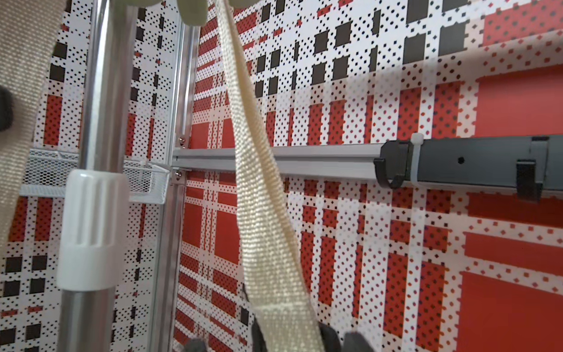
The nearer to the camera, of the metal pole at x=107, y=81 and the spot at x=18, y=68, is the spot at x=18, y=68.
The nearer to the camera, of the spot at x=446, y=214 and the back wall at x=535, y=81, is the back wall at x=535, y=81.
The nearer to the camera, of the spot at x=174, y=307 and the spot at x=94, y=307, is the spot at x=94, y=307.
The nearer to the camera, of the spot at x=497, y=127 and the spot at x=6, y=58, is the spot at x=6, y=58.
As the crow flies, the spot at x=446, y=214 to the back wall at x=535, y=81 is 11 centimeters.
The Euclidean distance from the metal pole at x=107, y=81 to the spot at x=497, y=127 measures 26 centimeters.
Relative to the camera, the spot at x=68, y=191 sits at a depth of 14 centimeters.
